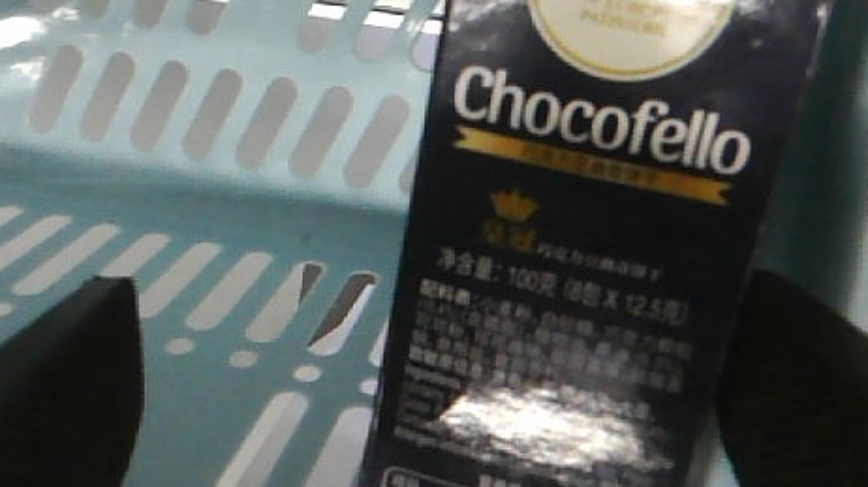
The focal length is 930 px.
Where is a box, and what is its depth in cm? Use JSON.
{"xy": [619, 200], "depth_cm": 10.4}
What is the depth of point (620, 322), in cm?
10.7
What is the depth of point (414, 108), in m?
0.288
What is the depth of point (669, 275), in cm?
10.5
